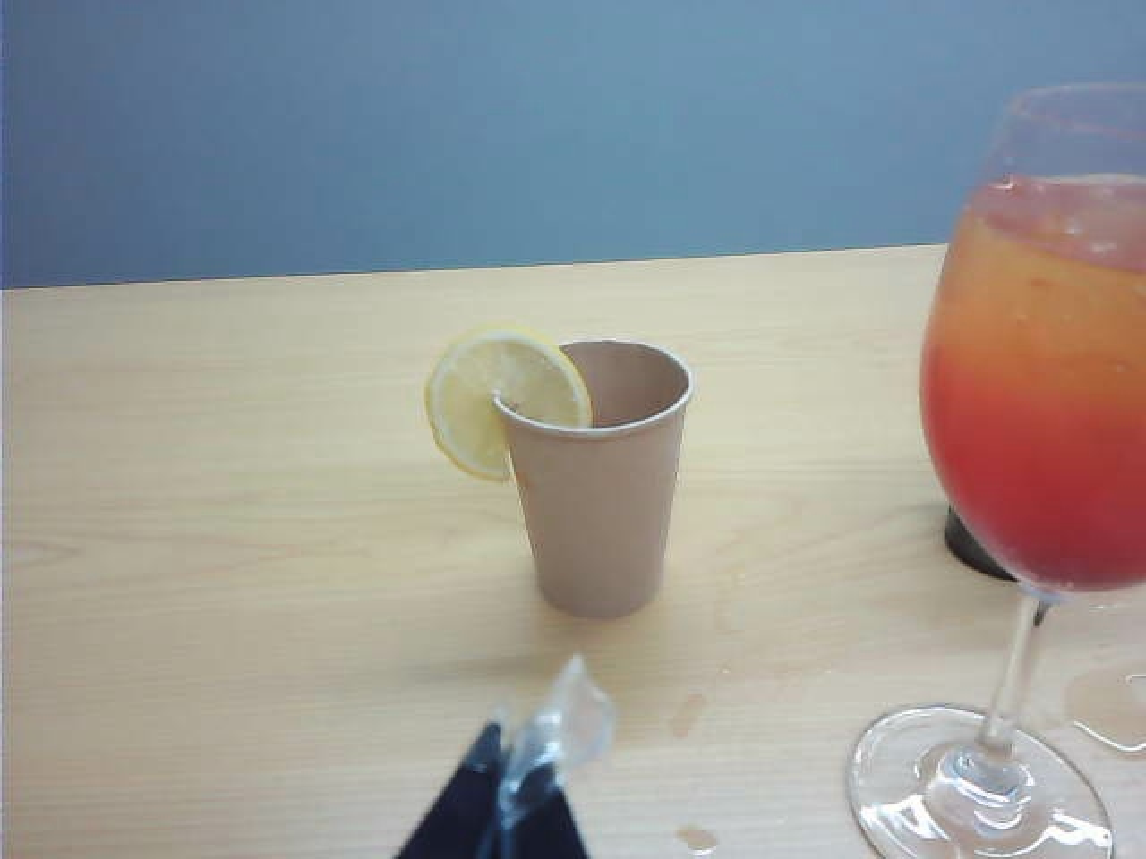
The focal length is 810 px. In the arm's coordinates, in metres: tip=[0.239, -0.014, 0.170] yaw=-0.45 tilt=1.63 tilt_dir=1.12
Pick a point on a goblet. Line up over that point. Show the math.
Goblet: pixel (1039, 414)
Where the gripper would land: below the image
Gap right in the image ≈ 0.093 m
Gap up in the image ≈ 0.069 m
Image right, in the arm's axes = (cos(yaw), sin(yaw)) = (cos(-0.45), sin(-0.45)) = (0.900, -0.435)
Image up, in the arm's axes = (-sin(yaw), cos(yaw)) = (0.435, 0.900)
Move = gap right * image right + gap up * image up = 0.093 * (0.900, -0.435) + 0.069 * (0.435, 0.900) = (0.114, 0.022) m
New position = tip + move = (0.239, -0.014) + (0.114, 0.022) = (0.353, 0.008) m
Length of the move = sqrt(0.114^2 + 0.022^2) = 0.116 m
Lined up before moving (within 0.02 m)? 0.116 >= 0.02, so no
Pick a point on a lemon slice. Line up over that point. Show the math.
Lemon slice: pixel (491, 399)
Where the gripper would land: below the image
Gap right in the image ≈ -0.030 m
Gap up in the image ≈ 0.199 m
Image right, in the arm's axes = (cos(yaw), sin(yaw)) = (cos(-0.45), sin(-0.45)) = (0.900, -0.435)
Image up, in the arm's axes = (-sin(yaw), cos(yaw)) = (0.435, 0.900)
Move = gap right * image right + gap up * image up = -0.030 * (0.900, -0.435) + 0.199 * (0.435, 0.900) = (0.060, 0.192) m
New position = tip + move = (0.239, -0.014) + (0.060, 0.192) = (0.299, 0.178) m
Length of the move = sqrt(0.060^2 + 0.192^2) = 0.201 m
Lined up before moving (within 0.02 m)? 0.201 >= 0.02, so no
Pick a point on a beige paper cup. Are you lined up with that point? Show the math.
Beige paper cup: pixel (598, 482)
Where the gripper would land: below the image
Gap right in the image ≈ 0.007 m
Gap up in the image ≈ 0.177 m
Image right, in the arm's axes = (cos(yaw), sin(yaw)) = (cos(-0.45), sin(-0.45)) = (0.900, -0.435)
Image up, in the arm's axes = (-sin(yaw), cos(yaw)) = (0.435, 0.900)
Move = gap right * image right + gap up * image up = 0.007 * (0.900, -0.435) + 0.177 * (0.435, 0.900) = (0.083, 0.156) m
New position = tip + move = (0.239, -0.014) + (0.083, 0.156) = (0.322, 0.142) m
Length of the move = sqrt(0.083^2 + 0.156^2) = 0.177 m
Lined up (within 0.02 m)? 0.177 >= 0.02, so no
